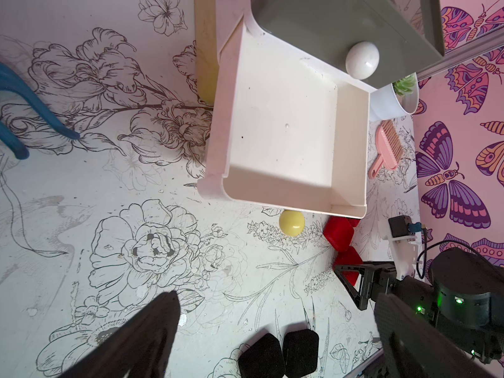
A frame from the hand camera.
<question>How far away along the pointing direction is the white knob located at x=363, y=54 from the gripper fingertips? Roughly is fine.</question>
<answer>15 cm</answer>
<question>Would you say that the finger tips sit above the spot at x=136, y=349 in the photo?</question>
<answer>yes</answer>
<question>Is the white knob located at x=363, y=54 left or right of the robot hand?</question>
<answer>right</answer>
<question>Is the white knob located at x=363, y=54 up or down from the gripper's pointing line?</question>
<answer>up</answer>
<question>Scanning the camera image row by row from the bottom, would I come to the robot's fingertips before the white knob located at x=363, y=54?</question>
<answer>yes</answer>
